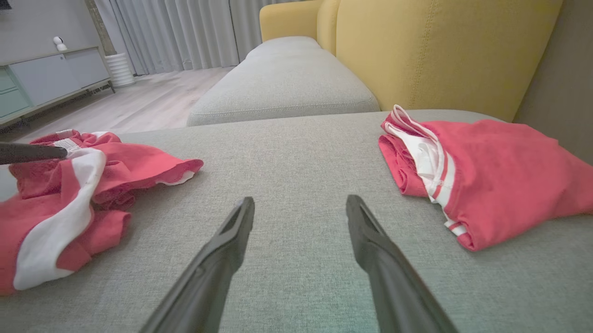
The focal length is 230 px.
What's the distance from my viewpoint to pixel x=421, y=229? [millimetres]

about 187 millimetres

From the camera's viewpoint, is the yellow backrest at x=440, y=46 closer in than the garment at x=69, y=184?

nope

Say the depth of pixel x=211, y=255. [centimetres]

about 7.6 centimetres

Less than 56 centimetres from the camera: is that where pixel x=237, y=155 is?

yep

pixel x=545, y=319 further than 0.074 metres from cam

yep

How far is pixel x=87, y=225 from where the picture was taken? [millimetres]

about 177 millimetres

